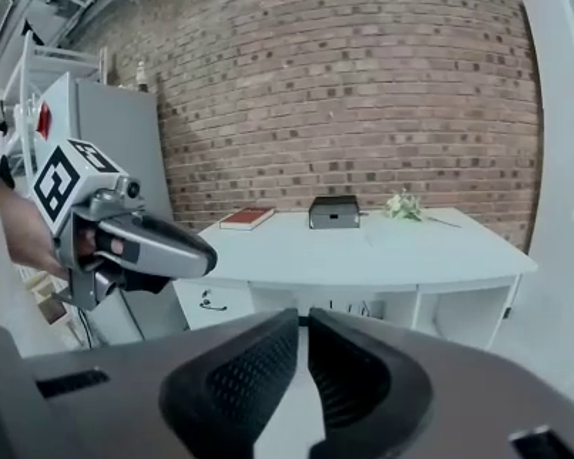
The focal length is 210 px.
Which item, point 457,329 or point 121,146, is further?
point 121,146

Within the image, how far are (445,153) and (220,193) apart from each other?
1.210 meters

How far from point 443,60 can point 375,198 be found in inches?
29.97

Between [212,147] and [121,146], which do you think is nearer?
[121,146]

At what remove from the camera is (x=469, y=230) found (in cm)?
64.2

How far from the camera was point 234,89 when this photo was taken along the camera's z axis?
38.47 inches

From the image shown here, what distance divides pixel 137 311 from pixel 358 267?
1119mm

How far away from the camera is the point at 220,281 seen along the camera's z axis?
0.647 meters

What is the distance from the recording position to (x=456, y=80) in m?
0.685

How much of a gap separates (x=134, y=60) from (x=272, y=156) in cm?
124.2

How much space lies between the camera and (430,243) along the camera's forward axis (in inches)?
24.21

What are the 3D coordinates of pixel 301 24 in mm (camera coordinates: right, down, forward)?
(53, -986, 776)

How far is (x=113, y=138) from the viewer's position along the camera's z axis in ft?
2.711

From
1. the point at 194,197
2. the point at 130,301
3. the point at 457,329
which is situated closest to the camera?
the point at 457,329

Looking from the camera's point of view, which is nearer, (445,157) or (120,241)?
(120,241)

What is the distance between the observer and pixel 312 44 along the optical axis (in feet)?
2.639

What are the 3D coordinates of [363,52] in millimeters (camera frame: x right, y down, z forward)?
(346, -813, 759)

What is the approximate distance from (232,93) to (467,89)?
1.183 meters

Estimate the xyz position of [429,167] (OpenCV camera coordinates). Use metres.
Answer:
(0.677, -0.286, 0.870)

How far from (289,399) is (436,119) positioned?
1482 mm

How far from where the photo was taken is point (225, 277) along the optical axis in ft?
1.965

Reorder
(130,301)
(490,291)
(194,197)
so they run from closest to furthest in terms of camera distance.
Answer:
(490,291) < (130,301) < (194,197)

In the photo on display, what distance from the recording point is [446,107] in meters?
0.748
